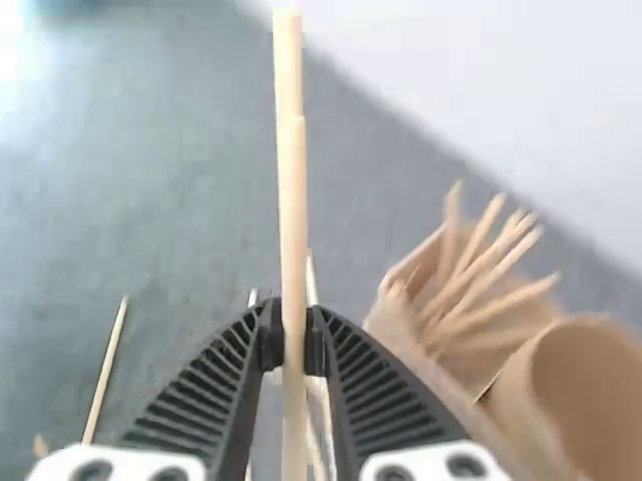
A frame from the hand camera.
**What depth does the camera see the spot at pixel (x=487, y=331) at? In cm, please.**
28.0 cm

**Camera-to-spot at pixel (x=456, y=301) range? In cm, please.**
27.9 cm

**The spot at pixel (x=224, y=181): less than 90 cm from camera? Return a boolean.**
true

